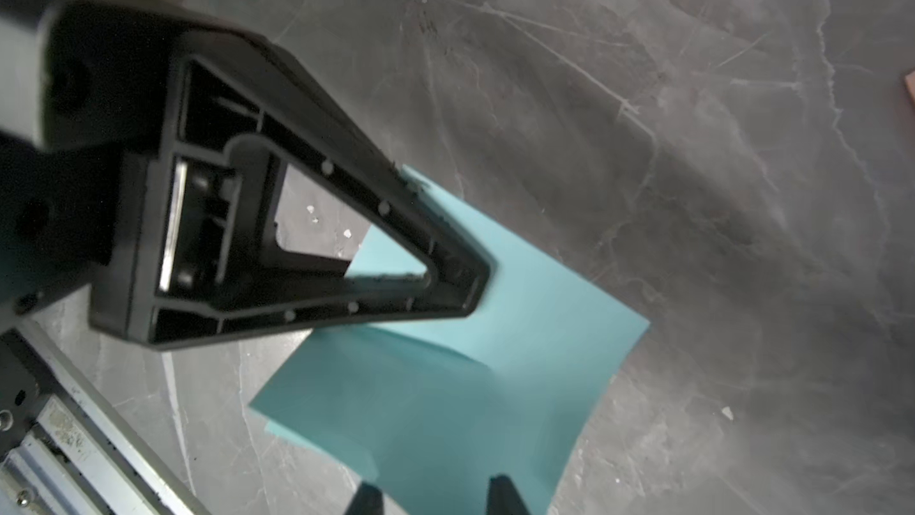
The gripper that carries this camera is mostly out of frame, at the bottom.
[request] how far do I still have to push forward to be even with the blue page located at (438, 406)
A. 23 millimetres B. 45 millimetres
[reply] A
